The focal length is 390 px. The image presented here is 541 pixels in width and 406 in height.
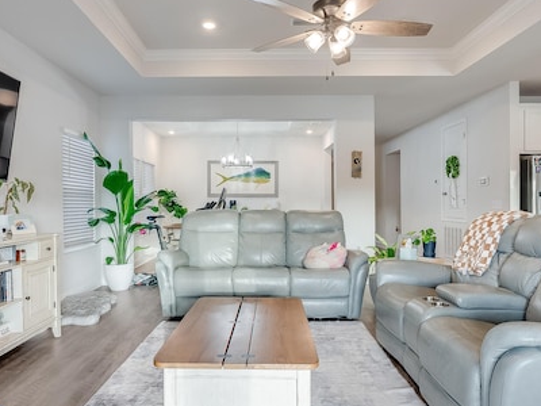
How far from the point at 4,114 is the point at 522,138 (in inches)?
222

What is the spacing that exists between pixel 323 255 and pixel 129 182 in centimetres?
257

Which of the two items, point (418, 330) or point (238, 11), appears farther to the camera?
point (238, 11)

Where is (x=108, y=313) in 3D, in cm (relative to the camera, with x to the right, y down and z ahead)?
(-167, 114, 392)

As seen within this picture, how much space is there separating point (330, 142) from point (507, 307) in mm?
5342

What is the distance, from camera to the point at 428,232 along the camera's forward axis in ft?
12.2

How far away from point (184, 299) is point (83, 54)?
265 cm

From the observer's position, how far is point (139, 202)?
499 centimetres

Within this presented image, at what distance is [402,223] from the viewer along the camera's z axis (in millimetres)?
8757

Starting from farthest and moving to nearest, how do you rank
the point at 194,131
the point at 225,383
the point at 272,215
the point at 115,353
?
the point at 194,131, the point at 272,215, the point at 115,353, the point at 225,383

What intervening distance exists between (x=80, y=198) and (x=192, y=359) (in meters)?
3.90

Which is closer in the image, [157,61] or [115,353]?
[115,353]

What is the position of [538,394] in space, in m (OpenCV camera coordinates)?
(0.99, 0.71, 1.48)

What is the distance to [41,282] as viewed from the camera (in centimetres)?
305

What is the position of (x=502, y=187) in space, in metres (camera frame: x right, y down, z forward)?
(2.93, -0.19, 5.09)

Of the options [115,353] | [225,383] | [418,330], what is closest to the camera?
[225,383]

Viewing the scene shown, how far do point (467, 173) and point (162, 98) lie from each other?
4.59m

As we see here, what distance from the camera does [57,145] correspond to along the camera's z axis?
4.23 metres

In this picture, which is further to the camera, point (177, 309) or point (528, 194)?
point (528, 194)

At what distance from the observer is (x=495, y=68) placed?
4456 mm

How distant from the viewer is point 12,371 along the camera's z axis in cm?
256

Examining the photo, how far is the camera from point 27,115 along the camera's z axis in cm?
368

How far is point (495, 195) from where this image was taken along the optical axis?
5238 mm
